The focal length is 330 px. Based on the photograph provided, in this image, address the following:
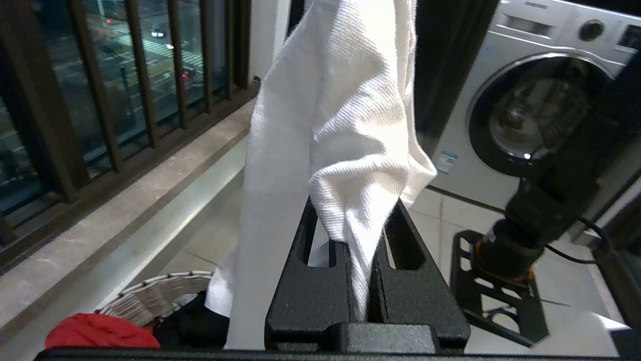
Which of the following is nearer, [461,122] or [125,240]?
[125,240]

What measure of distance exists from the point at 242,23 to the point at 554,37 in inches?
42.10

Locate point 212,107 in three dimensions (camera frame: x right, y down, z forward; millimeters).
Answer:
(-379, -268, 1133)

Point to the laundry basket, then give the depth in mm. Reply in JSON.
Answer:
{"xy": [150, 298], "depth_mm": 618}

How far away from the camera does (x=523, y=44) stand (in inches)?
44.07

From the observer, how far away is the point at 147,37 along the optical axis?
813mm

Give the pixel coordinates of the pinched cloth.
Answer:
(350, 126)

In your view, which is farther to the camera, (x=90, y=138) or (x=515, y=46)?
(x=515, y=46)

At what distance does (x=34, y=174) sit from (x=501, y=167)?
147.9 cm

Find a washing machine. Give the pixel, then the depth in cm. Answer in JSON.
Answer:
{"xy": [526, 101], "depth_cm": 120.4}

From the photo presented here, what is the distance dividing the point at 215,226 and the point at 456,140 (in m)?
1.02

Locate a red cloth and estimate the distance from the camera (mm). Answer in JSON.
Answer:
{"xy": [100, 331], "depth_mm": 489}

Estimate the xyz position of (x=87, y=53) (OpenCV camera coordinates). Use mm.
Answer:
(-464, -259, 641)

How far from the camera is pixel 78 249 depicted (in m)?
0.69

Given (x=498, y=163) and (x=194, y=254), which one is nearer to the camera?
(x=194, y=254)

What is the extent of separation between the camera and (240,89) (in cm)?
130.6

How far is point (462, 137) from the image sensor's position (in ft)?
4.40

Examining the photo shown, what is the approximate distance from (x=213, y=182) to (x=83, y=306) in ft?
1.72

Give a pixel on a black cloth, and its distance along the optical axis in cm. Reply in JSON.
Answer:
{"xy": [190, 326], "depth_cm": 56.4}

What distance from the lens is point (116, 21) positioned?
710 millimetres

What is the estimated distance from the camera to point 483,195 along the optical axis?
1465mm

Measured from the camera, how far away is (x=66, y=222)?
0.71 meters
